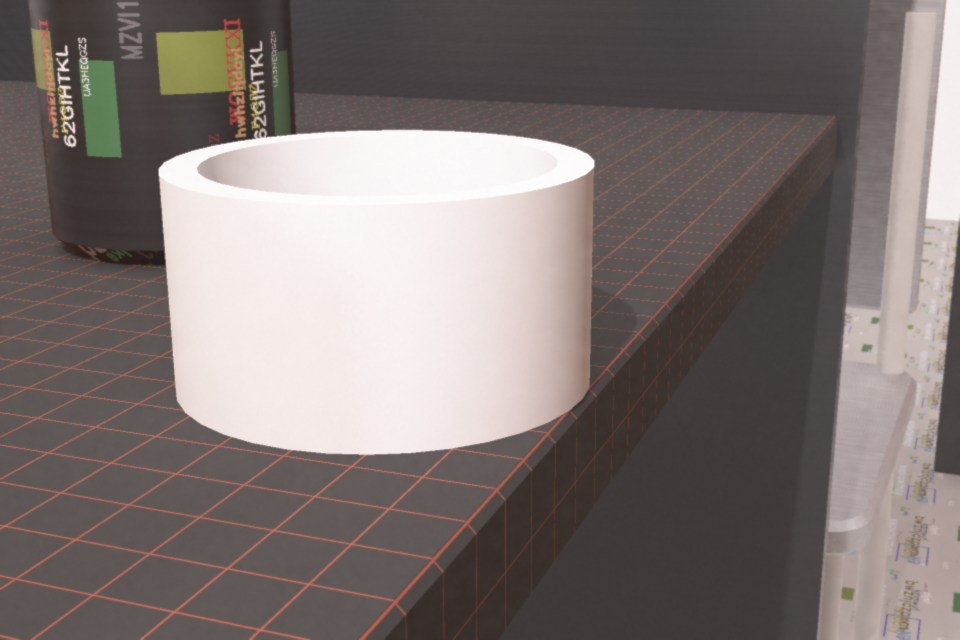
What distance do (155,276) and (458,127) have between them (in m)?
0.31

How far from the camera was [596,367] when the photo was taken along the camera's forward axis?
29.2cm

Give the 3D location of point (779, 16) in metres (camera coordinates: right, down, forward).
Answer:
(0.160, -0.162, 0.689)

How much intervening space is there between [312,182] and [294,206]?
78 mm

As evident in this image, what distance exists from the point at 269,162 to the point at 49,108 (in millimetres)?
114

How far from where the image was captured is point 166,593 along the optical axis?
193 mm

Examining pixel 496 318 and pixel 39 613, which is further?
pixel 496 318

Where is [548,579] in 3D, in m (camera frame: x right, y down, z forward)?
(0.044, 0.168, 0.835)

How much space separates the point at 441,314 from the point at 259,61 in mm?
170

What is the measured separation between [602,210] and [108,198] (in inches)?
6.82

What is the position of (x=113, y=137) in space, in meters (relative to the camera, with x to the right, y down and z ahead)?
(-0.105, -0.052, 0.369)

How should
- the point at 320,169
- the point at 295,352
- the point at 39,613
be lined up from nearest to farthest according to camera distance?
the point at 39,613
the point at 295,352
the point at 320,169

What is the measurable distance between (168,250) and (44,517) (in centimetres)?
6.4

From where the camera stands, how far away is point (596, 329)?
0.32 metres

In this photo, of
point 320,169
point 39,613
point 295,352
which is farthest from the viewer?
point 320,169

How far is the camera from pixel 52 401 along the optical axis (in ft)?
0.90

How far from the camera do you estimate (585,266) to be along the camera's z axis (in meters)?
0.27

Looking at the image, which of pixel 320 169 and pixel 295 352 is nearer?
pixel 295 352

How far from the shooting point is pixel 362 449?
243 millimetres

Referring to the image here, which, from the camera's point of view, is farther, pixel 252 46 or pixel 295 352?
pixel 252 46

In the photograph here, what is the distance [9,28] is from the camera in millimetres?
872

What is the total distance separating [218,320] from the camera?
247 millimetres

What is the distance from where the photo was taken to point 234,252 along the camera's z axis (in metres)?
0.24
